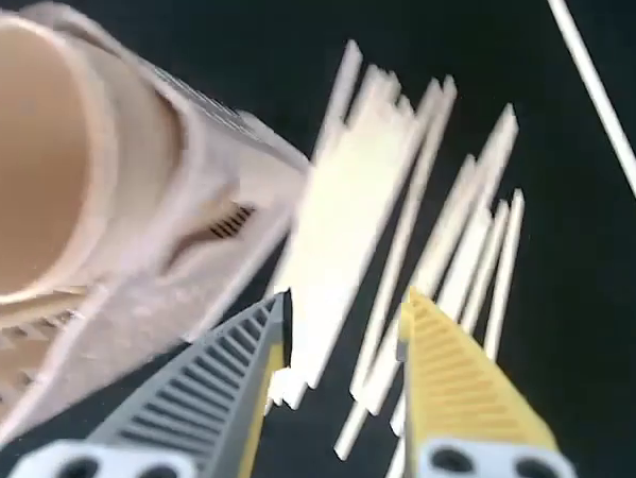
So how far away from us is the surface at [377, 317] in this picture?
[A] 12.6 cm
[B] 8.3 cm
[C] 28.8 cm
[D] 19.0 cm
C
Say the depth of the surface at [603, 353].
[A] 26.4 cm
[B] 57.9 cm
A
Looking at this photo, what's the depth of the surface at [416, 211]?
[A] 47.9 cm
[B] 16.4 cm
[C] 82.0 cm
[D] 28.0 cm
D
Tell me how far into the scene the surface at [587, 393] sits, measured from the camera.
[A] 53.5 cm
[B] 26.7 cm
B
